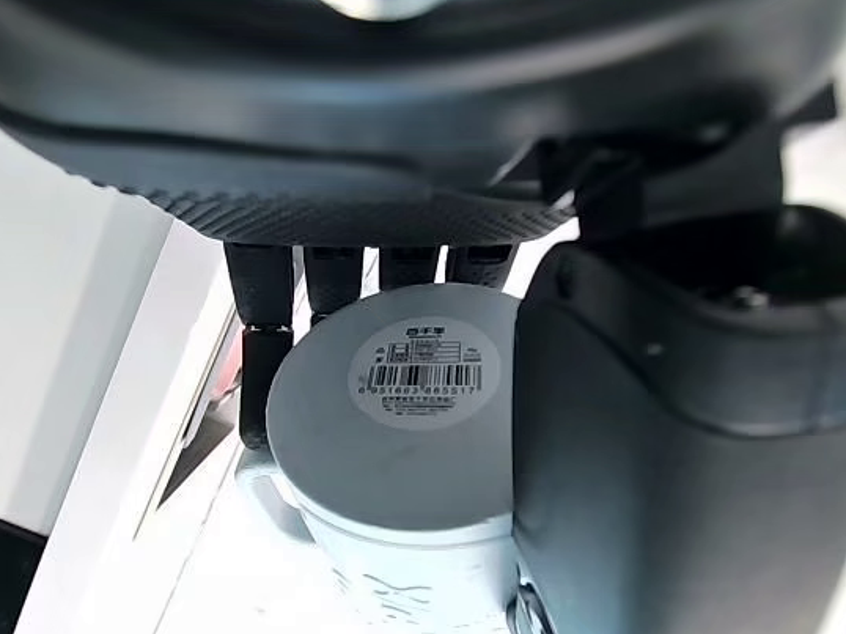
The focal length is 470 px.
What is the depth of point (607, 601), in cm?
5.3
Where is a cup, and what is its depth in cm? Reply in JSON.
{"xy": [393, 439], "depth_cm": 8.4}
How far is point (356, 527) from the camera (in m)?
0.077
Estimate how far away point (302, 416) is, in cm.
9.3
